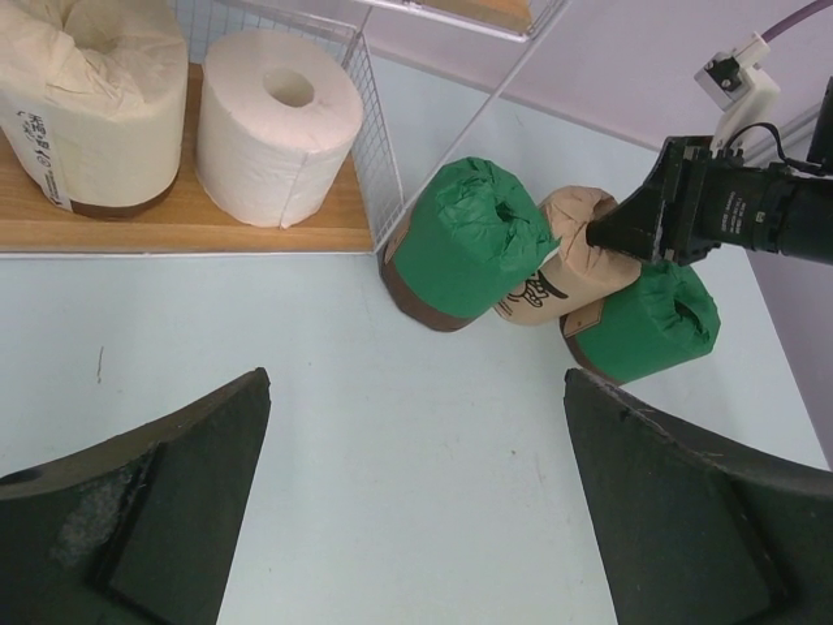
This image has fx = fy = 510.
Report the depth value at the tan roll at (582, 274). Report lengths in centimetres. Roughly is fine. Approximately 44 centimetres
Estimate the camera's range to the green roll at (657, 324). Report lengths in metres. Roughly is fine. Approximately 0.46 metres
